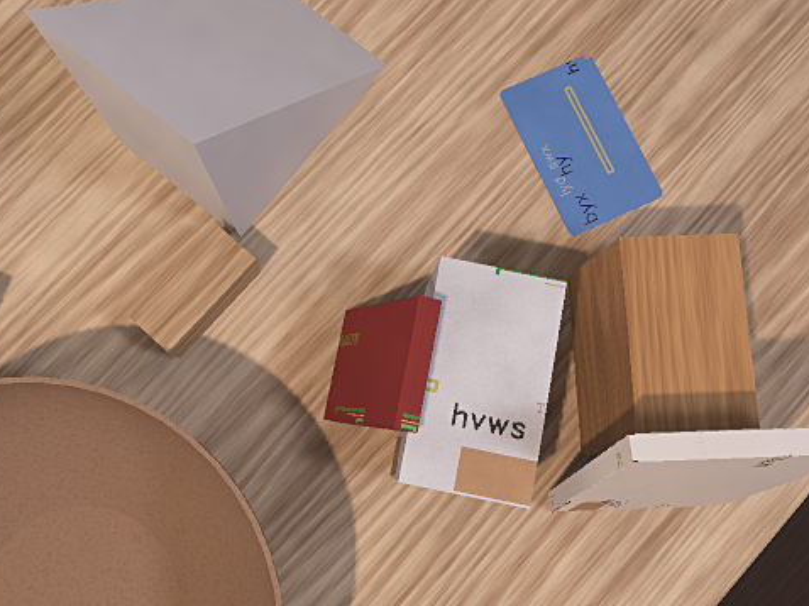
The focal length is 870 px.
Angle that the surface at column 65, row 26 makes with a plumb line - 41°
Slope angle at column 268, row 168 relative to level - 90°
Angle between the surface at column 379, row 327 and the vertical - 21°
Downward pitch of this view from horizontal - 80°
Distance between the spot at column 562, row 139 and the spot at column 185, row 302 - 21.1 centimetres
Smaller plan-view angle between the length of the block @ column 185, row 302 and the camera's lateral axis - 49°
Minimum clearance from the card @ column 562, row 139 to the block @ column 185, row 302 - 15.1 centimetres
